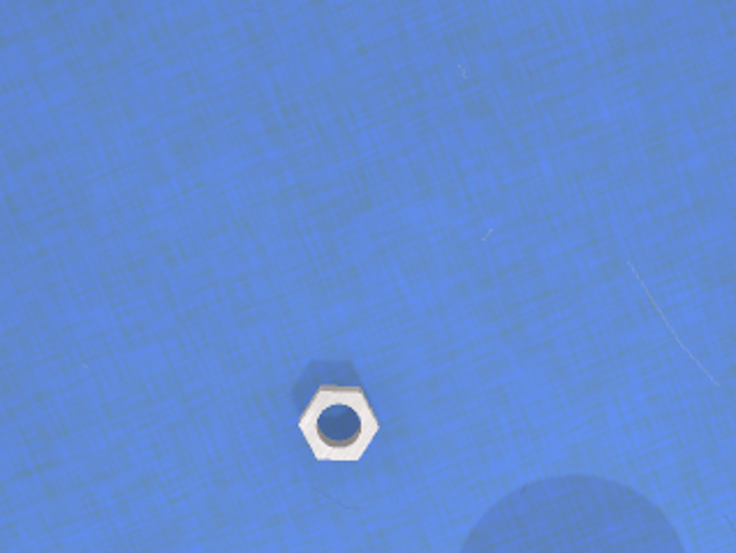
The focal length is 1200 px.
the spot at pixel [158, 306] camera distance - 17.7 inches
camera range to the nut @ [348, 445] - 17.4 inches
point-to-point distance the nut @ [348, 445]–the spot at pixel [158, 306] - 3.5 inches
